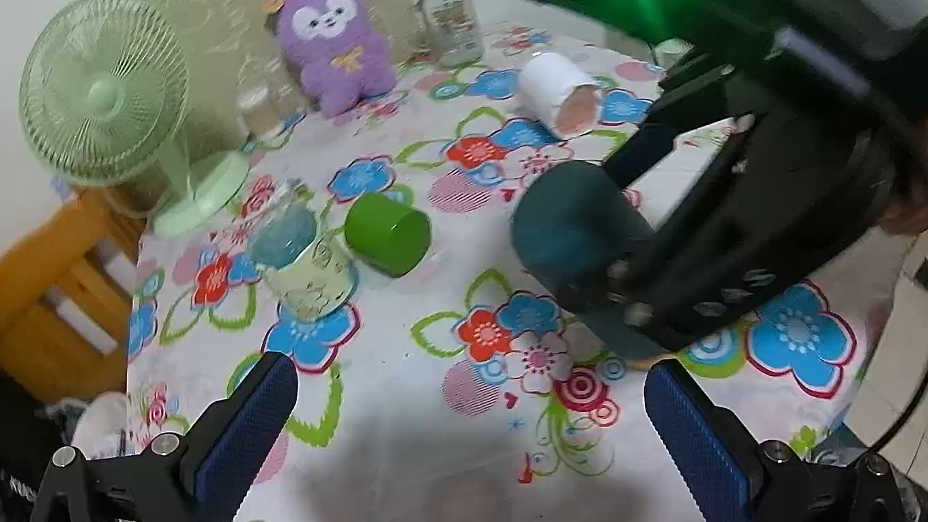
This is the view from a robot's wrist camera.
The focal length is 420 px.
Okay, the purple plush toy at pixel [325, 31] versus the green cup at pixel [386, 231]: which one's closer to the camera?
Between the purple plush toy at pixel [325, 31] and the green cup at pixel [386, 231], the one that comes first in depth is the green cup.

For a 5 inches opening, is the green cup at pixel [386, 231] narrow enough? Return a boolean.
True

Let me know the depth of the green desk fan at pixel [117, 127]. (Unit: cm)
From the lens, the green desk fan at pixel [117, 127] is about 31.8 centimetres away.

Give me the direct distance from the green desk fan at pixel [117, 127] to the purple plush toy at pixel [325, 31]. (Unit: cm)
The actual distance between the green desk fan at pixel [117, 127] and the purple plush toy at pixel [325, 31] is close to 31.0 centimetres.

